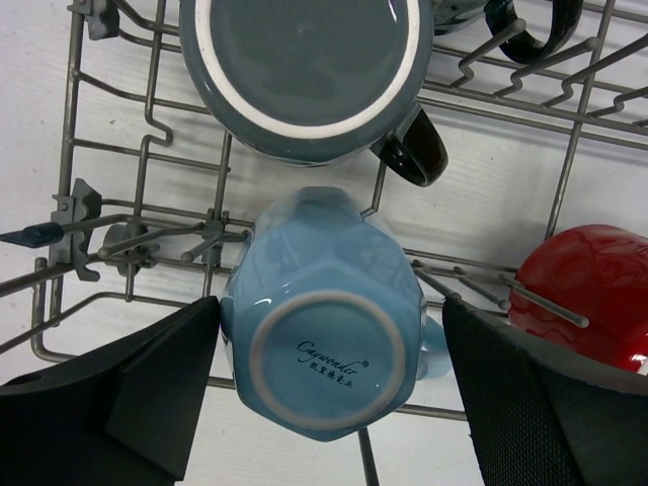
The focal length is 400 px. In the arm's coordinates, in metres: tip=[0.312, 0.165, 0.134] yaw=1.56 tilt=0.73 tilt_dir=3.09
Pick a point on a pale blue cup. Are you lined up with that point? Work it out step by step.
Pale blue cup: at (322, 303)
Spot straight below the gripper: (328, 296)
Gap right in the image ~ -0.002 m
Gap up in the image ~ 0.007 m
Image right, in the arm's axes = (cos(yaw), sin(yaw)) = (cos(1.56), sin(1.56)) = (0.011, 1.000)
Image up, in the arm's axes = (-sin(yaw), cos(yaw)) = (-1.000, 0.011)
Move = gap right * image right + gap up * image up = -0.002 * (0.011, 1.000) + 0.007 * (-1.000, 0.011) = (-0.007, -0.002) m
Target = tip + move = (0.312, 0.165) + (-0.007, -0.002) = (0.305, 0.163) m
Length of the move = sqrt((-0.007)**2 + (-0.002)**2) = 0.007 m
Lined up (within 0.02 m)? 0.007 < 0.02, so yes
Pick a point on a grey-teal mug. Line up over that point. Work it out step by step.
Grey-teal mug: at (314, 81)
Spot straight below the gripper: (328, 296)
Gap right in the image ~ -0.005 m
Gap up in the image ~ 0.074 m
Image right, in the arm's axes = (cos(yaw), sin(yaw)) = (cos(1.56), sin(1.56)) = (0.011, 1.000)
Image up, in the arm's axes = (-sin(yaw), cos(yaw)) = (-1.000, 0.011)
Move = gap right * image right + gap up * image up = -0.005 * (0.011, 1.000) + 0.074 * (-1.000, 0.011) = (-0.074, -0.004) m
Target = tip + move = (0.312, 0.165) + (-0.074, -0.004) = (0.238, 0.161) m
Length of the move = sqrt((-0.074)**2 + (-0.004)**2) = 0.074 m
Lined up before moving (within 0.02 m)? 0.074 >= 0.02, so no
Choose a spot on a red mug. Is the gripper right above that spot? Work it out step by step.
Red mug: at (590, 268)
Spot straight below the gripper: (328, 296)
Gap right in the image ~ 0.127 m
Gap up in the image ~ 0.002 m
Image right, in the arm's axes = (cos(yaw), sin(yaw)) = (cos(1.56), sin(1.56)) = (0.011, 1.000)
Image up, in the arm's axes = (-sin(yaw), cos(yaw)) = (-1.000, 0.011)
Move = gap right * image right + gap up * image up = 0.127 * (0.011, 1.000) + 0.002 * (-1.000, 0.011) = (-0.001, 0.127) m
Target = tip + move = (0.312, 0.165) + (-0.001, 0.127) = (0.311, 0.292) m
Length of the move = sqrt((-0.001)**2 + 0.127**2) = 0.127 m
Lined up (within 0.02 m)? 0.127 >= 0.02, so no
